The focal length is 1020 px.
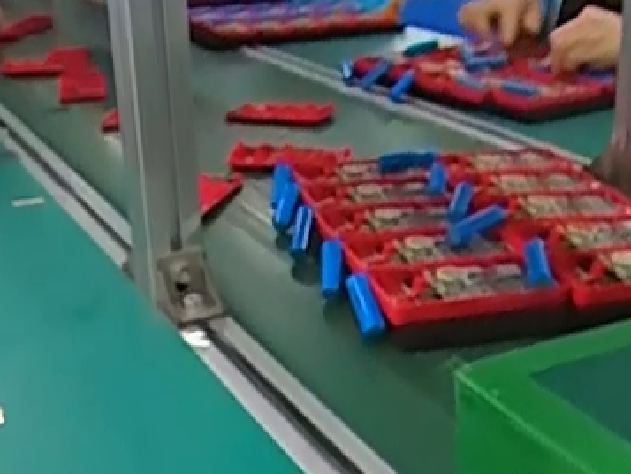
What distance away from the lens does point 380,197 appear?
810 millimetres

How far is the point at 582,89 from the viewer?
111.7 centimetres

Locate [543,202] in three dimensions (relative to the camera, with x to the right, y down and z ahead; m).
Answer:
(0.176, -0.027, 0.794)

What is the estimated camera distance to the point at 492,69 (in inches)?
48.17

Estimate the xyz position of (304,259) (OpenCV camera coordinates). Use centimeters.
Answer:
(-0.8, 1.6, 74.2)

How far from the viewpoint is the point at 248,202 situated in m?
0.903

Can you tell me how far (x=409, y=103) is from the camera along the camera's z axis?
116.0 cm

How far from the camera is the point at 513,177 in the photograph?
33.24 inches

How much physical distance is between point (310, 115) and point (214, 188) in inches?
10.74

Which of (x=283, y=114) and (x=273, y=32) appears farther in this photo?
(x=273, y=32)

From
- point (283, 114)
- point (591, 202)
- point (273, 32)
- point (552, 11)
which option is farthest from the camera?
point (273, 32)

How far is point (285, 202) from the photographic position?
798mm

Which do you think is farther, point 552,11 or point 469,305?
point 552,11

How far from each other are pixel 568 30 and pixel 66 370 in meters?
0.693

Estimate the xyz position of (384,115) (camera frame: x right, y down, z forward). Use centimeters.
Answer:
(7.7, -13.6, 114.6)

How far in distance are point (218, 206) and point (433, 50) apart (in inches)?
20.60

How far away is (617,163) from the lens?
2.866 feet

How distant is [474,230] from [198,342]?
0.219m

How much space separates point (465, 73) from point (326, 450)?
0.769 meters

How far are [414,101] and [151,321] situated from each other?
23.25 inches

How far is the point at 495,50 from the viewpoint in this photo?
121.9 cm

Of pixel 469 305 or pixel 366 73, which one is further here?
pixel 366 73

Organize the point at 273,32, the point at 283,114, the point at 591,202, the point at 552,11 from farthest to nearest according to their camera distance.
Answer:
the point at 273,32 > the point at 552,11 > the point at 283,114 > the point at 591,202
